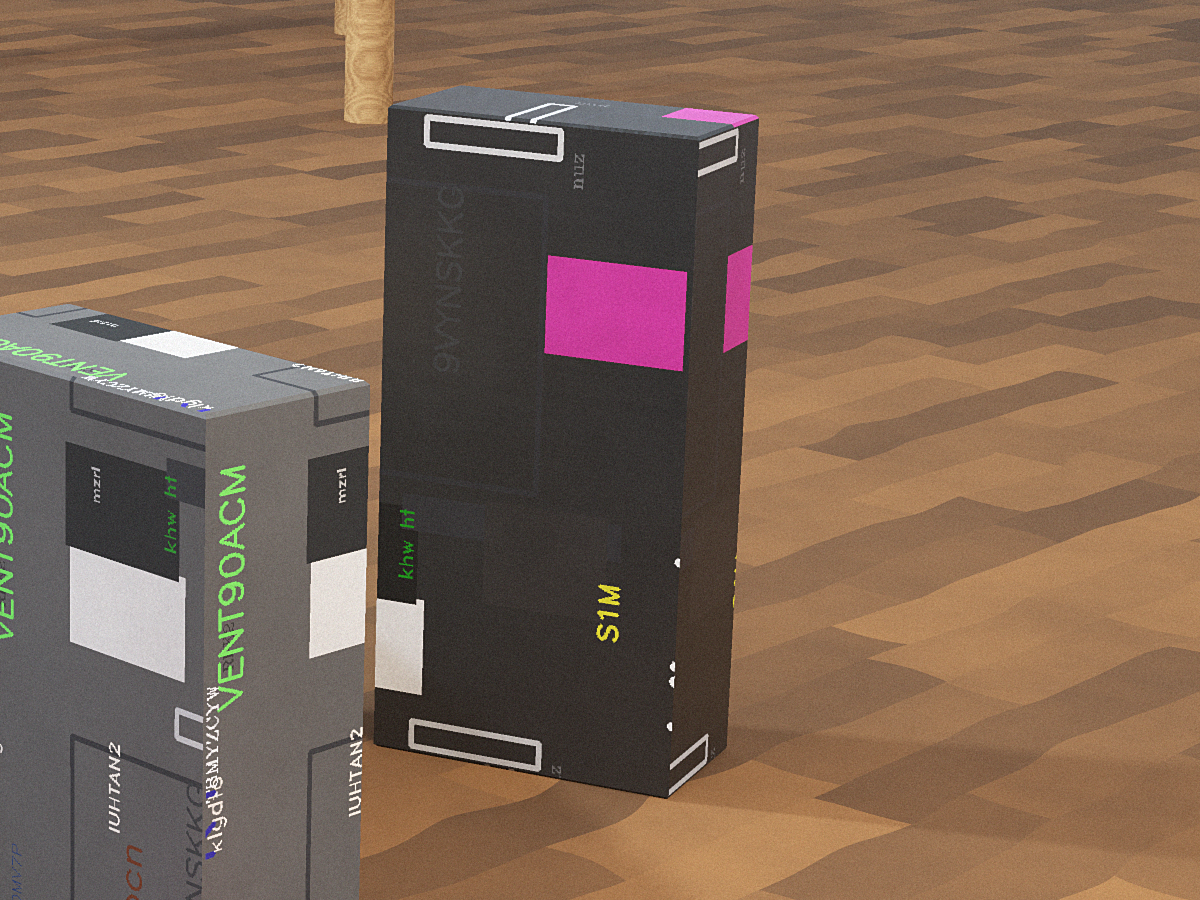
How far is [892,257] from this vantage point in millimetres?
1560

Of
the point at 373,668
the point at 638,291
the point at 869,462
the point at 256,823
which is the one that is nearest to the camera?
the point at 256,823

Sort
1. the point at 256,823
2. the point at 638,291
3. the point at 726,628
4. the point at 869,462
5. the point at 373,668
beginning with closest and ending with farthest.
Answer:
the point at 256,823, the point at 638,291, the point at 726,628, the point at 373,668, the point at 869,462

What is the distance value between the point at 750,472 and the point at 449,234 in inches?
13.82

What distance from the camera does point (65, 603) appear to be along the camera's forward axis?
23.54 inches

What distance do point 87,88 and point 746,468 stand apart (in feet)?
2.98

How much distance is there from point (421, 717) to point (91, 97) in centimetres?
113.8

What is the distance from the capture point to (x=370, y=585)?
40.00 inches

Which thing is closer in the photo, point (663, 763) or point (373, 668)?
point (663, 763)

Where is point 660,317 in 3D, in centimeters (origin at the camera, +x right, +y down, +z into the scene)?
(1.5, -3.3, 81.5)

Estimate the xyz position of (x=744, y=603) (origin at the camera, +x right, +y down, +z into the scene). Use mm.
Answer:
(45, 48, 1013)

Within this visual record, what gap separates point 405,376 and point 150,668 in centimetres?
27.0

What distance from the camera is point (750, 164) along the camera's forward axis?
838 millimetres

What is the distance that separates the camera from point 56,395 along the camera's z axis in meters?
0.59

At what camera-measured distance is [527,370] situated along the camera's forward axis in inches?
32.78

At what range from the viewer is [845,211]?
1674 millimetres

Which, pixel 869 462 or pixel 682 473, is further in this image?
pixel 869 462

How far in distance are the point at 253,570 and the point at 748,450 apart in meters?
0.63

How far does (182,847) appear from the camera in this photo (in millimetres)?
587

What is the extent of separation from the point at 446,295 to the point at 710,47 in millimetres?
1452

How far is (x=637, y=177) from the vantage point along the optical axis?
31.86 inches

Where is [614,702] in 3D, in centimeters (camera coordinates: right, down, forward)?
(0.4, 6.5, 84.4)
